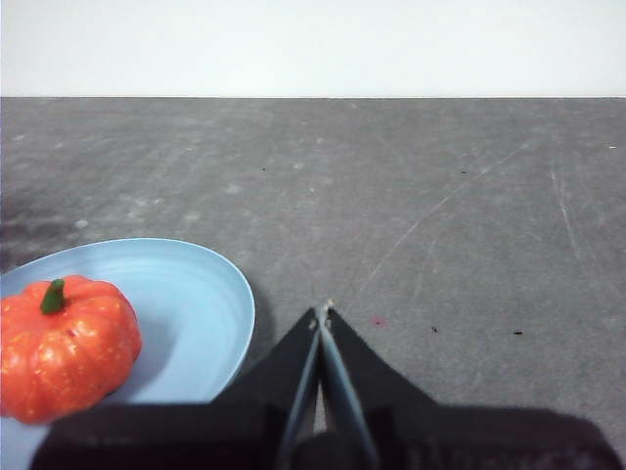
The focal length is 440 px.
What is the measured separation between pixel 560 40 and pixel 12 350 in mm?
763

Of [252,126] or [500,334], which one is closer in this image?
[500,334]

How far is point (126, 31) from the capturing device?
71.3 cm

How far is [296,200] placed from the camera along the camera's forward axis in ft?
1.450

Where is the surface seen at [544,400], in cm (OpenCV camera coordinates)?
(12.4, 9.2, 24.5)

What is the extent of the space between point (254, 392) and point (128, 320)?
0.192m

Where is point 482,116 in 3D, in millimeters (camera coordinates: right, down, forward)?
(232, -169, 634)

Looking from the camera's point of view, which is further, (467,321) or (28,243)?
(28,243)

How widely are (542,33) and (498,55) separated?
0.066m

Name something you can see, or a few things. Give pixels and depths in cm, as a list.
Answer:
- blue plate [195,305]: 30.9 cm
- pumpkin [64,343]: 21.6 cm

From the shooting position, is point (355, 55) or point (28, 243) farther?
point (355, 55)

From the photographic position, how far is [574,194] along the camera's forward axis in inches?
17.11

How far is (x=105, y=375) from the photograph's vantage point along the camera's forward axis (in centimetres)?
22.7

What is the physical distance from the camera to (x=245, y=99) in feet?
2.419

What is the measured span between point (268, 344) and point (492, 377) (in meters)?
0.138

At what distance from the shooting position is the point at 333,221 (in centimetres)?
40.6

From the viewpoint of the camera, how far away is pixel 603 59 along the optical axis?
67.2 centimetres

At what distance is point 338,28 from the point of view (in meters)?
0.685
